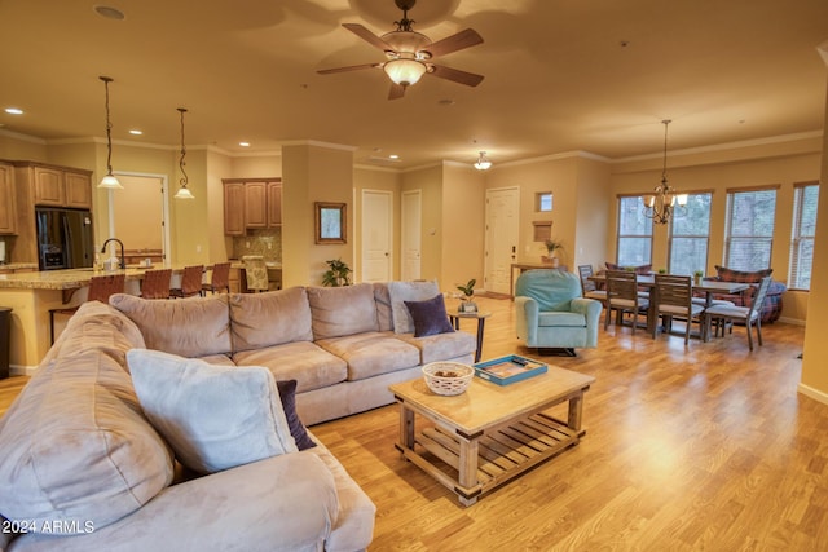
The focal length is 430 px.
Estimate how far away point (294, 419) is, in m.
1.751
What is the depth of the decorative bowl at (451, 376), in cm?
243.4
